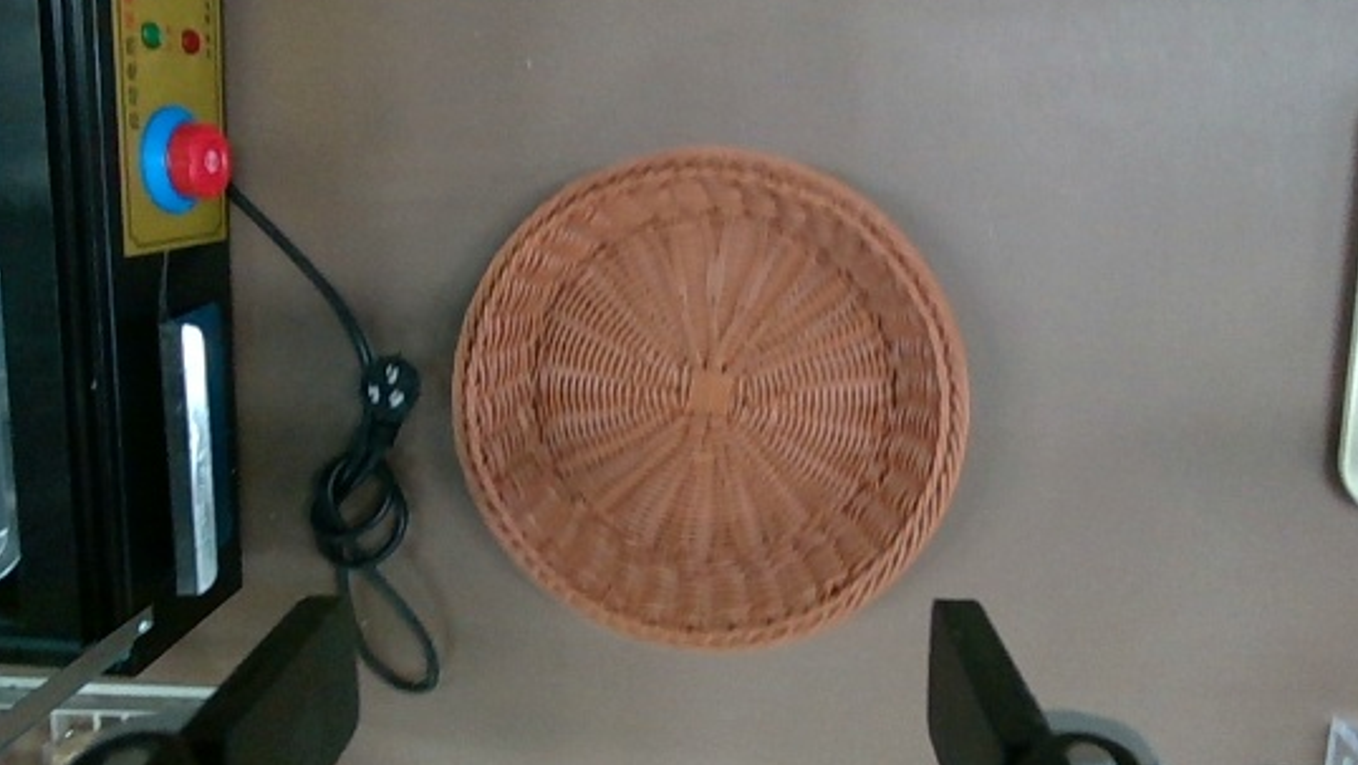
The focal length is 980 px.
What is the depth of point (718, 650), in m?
0.577
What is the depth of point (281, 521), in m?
0.638
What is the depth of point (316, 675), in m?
0.133
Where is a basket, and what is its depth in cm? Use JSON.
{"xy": [713, 385], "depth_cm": 58.8}
